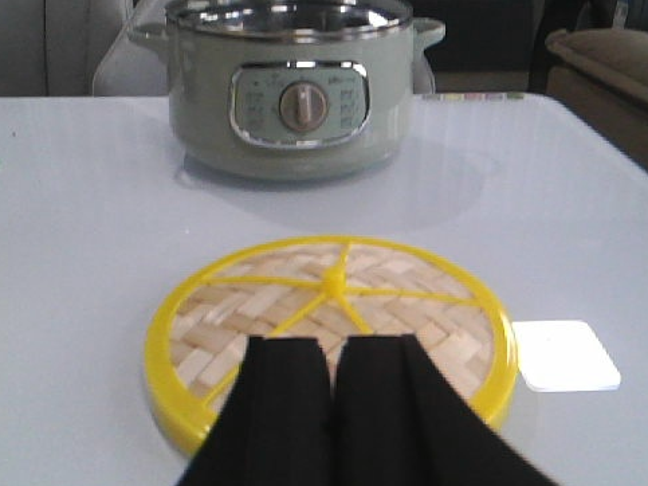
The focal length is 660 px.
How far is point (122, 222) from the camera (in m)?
0.559
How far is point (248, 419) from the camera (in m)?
0.090
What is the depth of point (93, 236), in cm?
53.5
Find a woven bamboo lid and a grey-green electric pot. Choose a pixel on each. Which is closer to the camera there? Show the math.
Woven bamboo lid: pixel (328, 289), depth ~ 39.4 cm
Grey-green electric pot: pixel (290, 62), depth ~ 55.1 cm
Comparison: 39.4 < 55.1
Closer to the camera: woven bamboo lid
